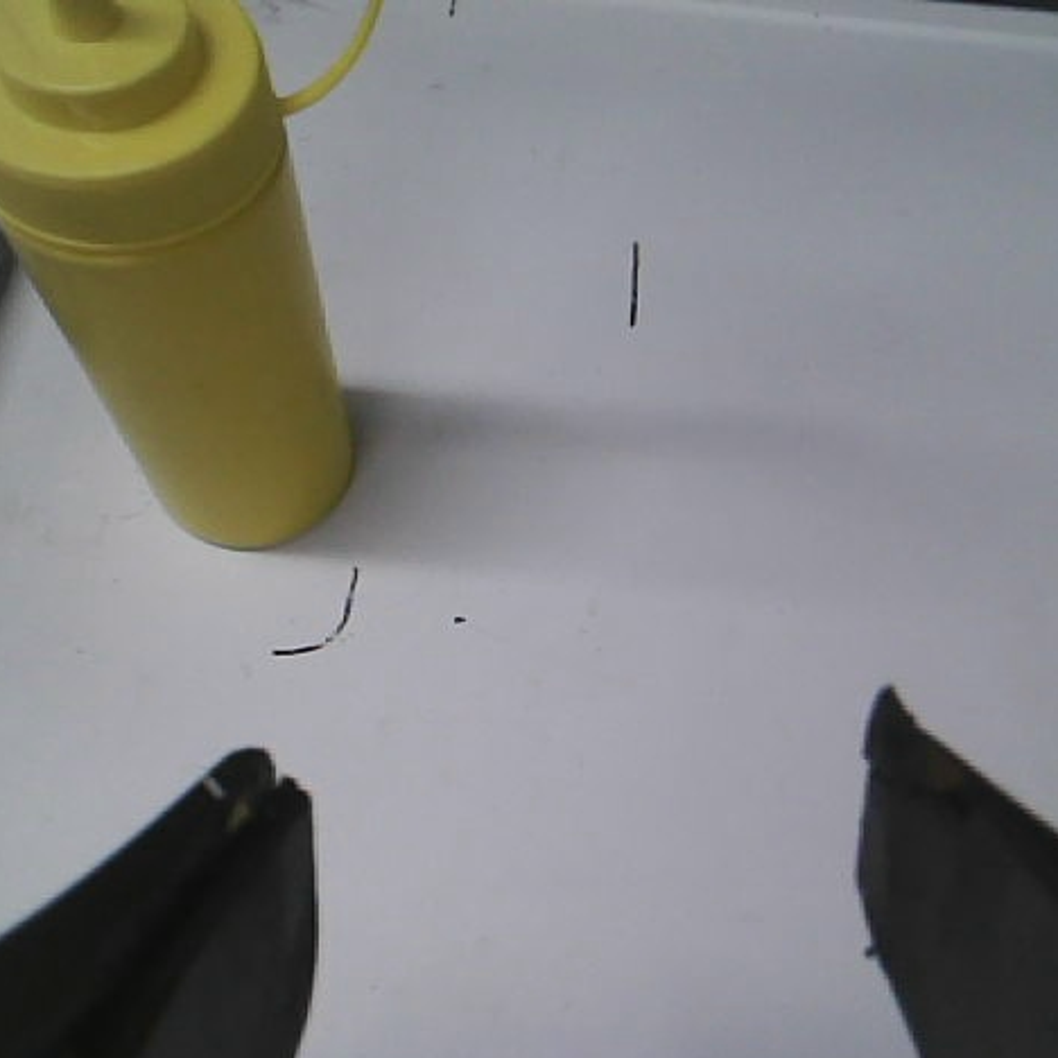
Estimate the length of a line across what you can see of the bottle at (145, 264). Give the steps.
True span: about 6.2 cm
Edges: (54, 317), (293, 179)
Span in the image = sqrt((293 - 54)^2 + (317 - 179)^2) = 276 px
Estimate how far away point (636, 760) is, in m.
0.332
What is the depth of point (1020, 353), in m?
0.409
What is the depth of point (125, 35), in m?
0.210
